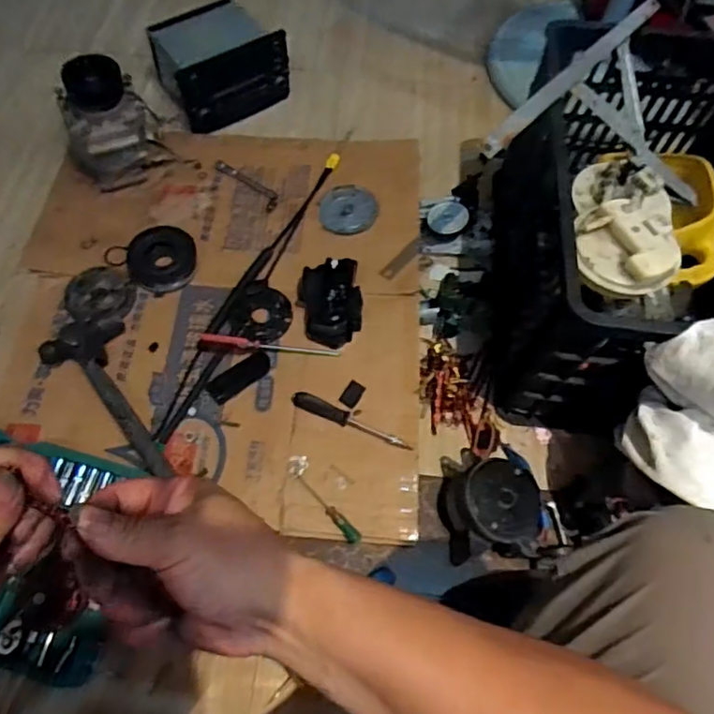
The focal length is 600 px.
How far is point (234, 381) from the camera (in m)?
0.871
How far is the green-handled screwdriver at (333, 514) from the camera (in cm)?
77.4
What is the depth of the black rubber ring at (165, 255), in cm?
94.4
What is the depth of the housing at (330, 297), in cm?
88.7
